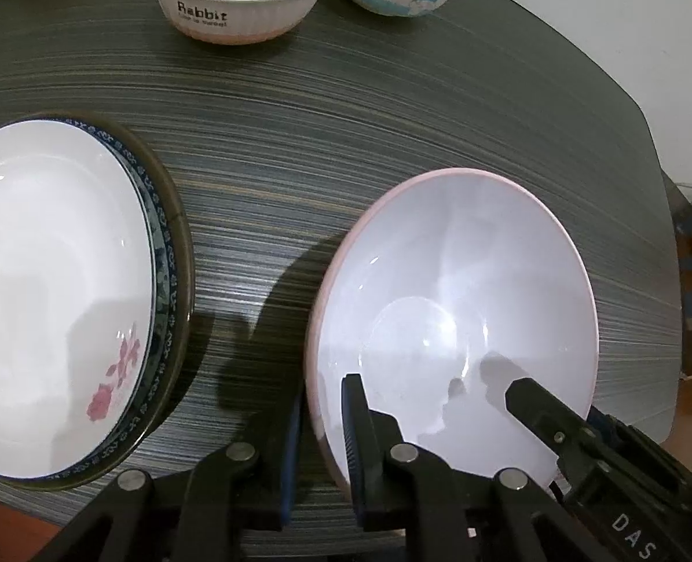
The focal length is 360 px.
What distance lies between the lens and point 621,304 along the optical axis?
0.966ft

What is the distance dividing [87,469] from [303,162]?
7.33 inches

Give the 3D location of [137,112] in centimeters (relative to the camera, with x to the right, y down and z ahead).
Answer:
(-11.6, -9.7, 16.5)

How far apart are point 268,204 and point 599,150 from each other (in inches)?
15.07

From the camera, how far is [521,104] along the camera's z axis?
27.9cm

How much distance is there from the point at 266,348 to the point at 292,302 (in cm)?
2.6

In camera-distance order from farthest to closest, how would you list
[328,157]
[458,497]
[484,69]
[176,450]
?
[484,69] > [328,157] > [176,450] > [458,497]

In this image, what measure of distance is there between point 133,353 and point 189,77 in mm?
163

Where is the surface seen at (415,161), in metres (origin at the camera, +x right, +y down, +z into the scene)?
(0.045, -0.076, 0.221)

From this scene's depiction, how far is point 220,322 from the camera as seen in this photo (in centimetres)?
16.7

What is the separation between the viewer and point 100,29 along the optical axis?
0.518 ft

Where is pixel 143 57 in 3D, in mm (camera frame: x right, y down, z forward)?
(-124, -142, 169)

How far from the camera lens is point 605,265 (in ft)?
0.95

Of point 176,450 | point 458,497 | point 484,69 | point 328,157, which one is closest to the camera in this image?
point 458,497

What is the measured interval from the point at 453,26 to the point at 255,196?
0.27m

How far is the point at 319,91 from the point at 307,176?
6.2 cm

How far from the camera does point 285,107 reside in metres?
0.20

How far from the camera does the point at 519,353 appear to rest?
0.18 metres

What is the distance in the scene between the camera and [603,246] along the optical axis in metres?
0.29

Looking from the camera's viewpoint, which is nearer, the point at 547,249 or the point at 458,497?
the point at 458,497

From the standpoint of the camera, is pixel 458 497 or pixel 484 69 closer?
pixel 458 497

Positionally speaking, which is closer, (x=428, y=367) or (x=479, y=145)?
(x=428, y=367)

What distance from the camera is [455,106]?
0.803ft
